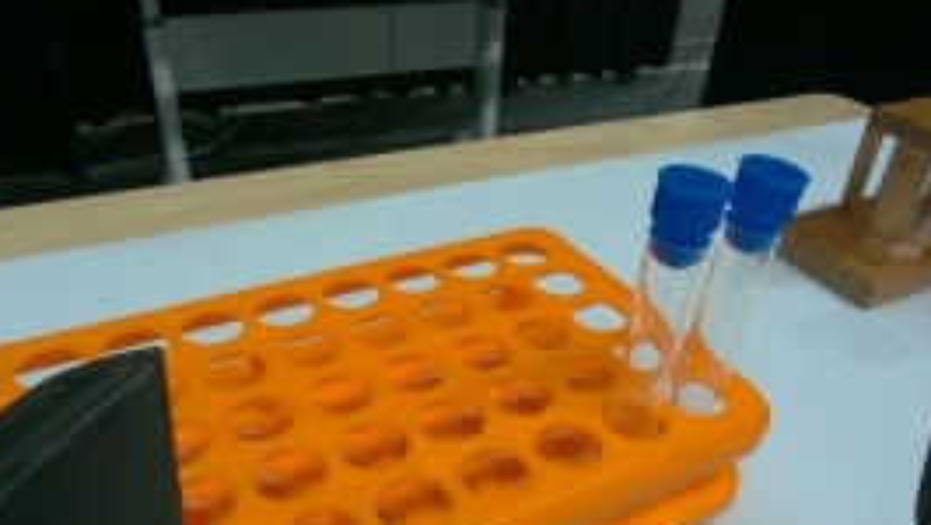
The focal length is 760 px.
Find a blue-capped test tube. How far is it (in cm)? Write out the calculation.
Position in the image: (691, 197)
Opposite edges: (636, 295), (694, 309)
Size in pixels = sqrt((694 - 636)^2 + (309 - 295)^2) = 60 px
Actual size ≈ 1.4 cm
Depth = focal length * actual size / size in pixels = 760 * 1.4 / 60 = 17.7 cm
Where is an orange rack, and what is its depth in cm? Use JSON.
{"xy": [418, 488], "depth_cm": 18.5}
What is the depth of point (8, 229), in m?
0.40
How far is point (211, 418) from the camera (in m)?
0.20
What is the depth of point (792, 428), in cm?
28.3
